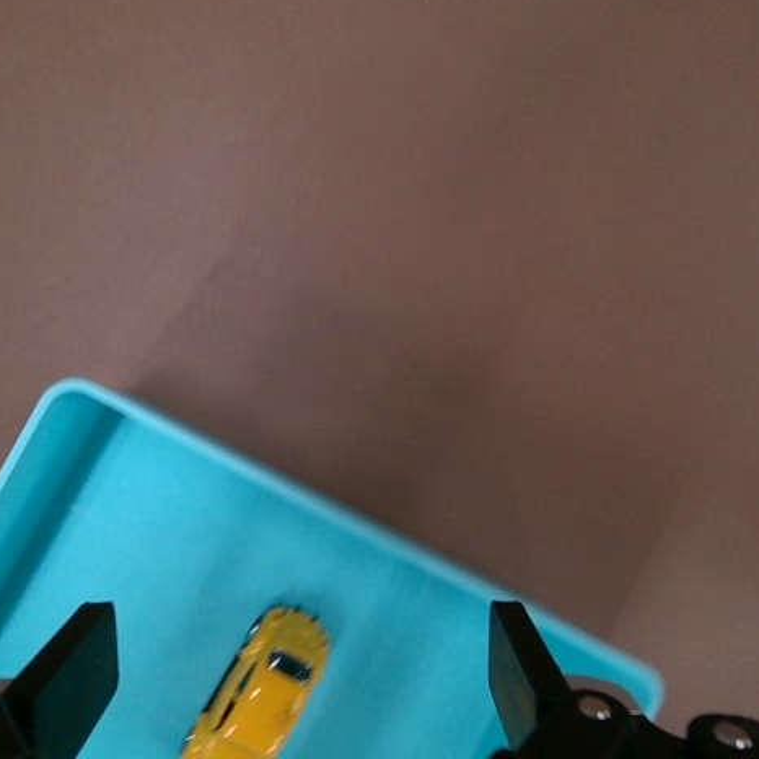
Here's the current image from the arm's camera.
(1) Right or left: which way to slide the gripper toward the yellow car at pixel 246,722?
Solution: left
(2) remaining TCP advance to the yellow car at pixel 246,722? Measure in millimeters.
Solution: 146 millimeters
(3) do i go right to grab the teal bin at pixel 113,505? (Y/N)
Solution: N
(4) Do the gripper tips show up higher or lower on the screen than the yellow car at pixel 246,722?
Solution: higher
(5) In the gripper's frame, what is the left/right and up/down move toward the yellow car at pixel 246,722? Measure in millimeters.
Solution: left: 40 millimeters and down: 129 millimeters
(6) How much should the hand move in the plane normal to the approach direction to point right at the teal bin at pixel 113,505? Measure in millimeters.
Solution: left: 118 millimeters and down: 26 millimeters
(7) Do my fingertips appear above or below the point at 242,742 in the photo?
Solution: above
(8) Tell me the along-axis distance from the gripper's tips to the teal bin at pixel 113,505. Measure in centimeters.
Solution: 18 centimeters
